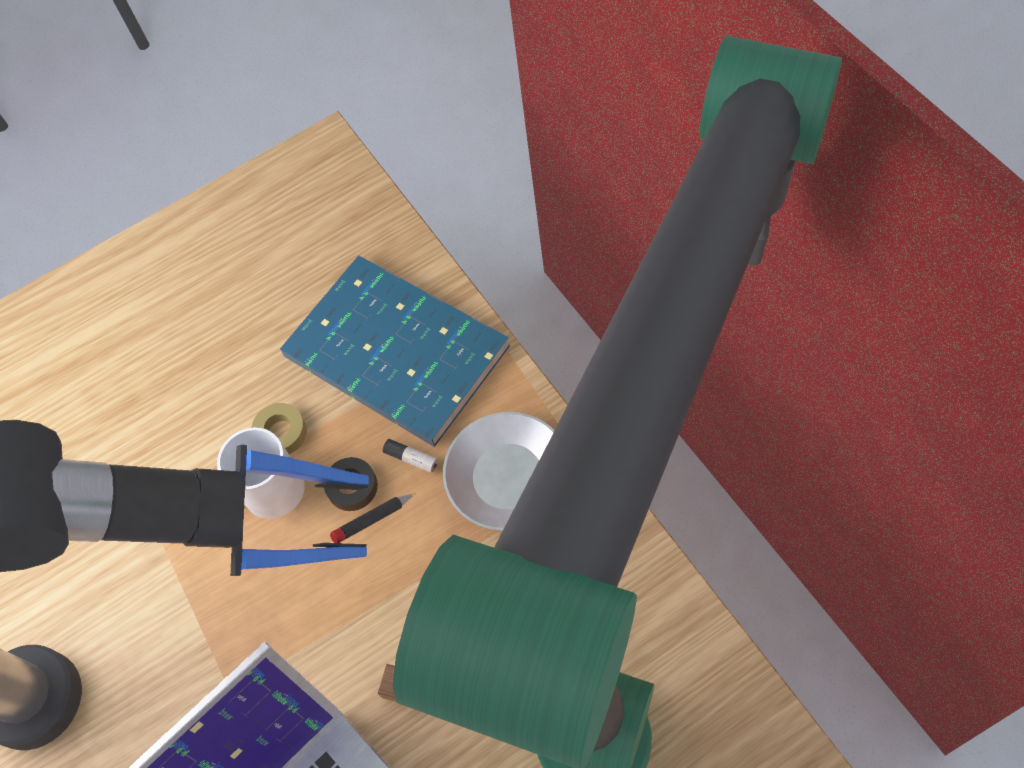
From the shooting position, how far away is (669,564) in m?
1.215

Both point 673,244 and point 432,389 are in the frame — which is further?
point 432,389

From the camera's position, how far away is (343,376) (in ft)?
4.392

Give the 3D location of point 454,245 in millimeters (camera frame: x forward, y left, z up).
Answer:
(2302, 120, 289)

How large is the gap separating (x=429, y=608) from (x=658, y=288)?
28.0cm

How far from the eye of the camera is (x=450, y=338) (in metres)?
1.349

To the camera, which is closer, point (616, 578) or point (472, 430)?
point (616, 578)

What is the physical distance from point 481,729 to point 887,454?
3.110 feet

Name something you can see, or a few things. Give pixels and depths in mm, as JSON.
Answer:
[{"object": "book", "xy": [396, 349], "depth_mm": 1349}]

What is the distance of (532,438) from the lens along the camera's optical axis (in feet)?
4.228

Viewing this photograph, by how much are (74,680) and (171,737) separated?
0.291m

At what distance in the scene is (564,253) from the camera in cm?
205.8

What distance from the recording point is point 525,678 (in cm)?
51.0

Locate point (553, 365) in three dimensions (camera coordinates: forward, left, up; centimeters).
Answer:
(215.0, -8.1, 3.6)

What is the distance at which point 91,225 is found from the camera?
7.935ft

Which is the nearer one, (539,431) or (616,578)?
(616,578)

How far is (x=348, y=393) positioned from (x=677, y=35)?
1.855 ft

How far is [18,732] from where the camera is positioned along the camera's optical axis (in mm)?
1163
